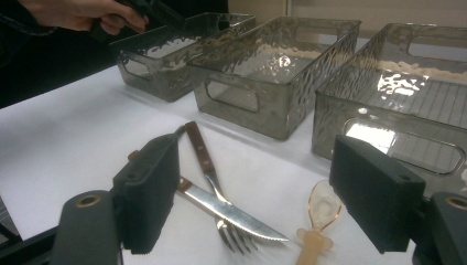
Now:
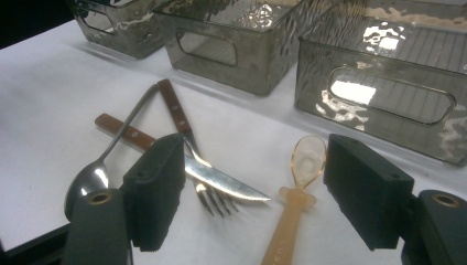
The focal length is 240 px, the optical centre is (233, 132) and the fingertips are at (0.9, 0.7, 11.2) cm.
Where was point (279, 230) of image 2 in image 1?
out of view
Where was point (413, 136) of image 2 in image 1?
[430, 185]
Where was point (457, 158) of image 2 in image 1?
out of view
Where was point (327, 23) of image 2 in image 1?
[341, 77]
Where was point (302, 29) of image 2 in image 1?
[318, 81]
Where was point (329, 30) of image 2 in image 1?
[344, 82]
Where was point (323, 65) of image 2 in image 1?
[337, 115]
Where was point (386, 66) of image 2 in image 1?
[397, 120]
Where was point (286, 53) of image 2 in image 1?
[304, 102]
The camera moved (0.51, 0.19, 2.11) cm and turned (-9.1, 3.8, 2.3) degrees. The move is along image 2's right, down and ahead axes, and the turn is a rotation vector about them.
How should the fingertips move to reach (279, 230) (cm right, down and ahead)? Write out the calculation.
Same point in image 1: out of view, so can't triangulate
Depth by eye ≈ 16.2 cm
Right of the camera = (x - centre x) * depth / focal length = (279 - 233) * 16.2 / 240 = 3.1 cm
Down from the camera = (y - centre y) * depth / focal length = (230 - 132) * 16.2 / 240 = 6.6 cm
From the fingertips = (right, down, depth) - fingertips = (3.1, 6.6, 16.2) - (0.9, 0.7, 11.2) = (2.2, 5.9, 5.0) cm
Is that point where the fingertips would close? no
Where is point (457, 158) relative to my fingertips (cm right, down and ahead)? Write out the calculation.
Same point in image 1: out of view, so can't triangulate
Depth by eye ≈ 18.2 cm
Right of the camera ≈ 17.2 cm
Down from the camera ≈ 2.0 cm
From the fingertips = (right, down, depth) - fingertips = (17.2, 2.0, 18.2) - (0.9, 0.7, 11.2) = (16.3, 1.3, 7.0) cm
Is that point where the fingertips would close? no
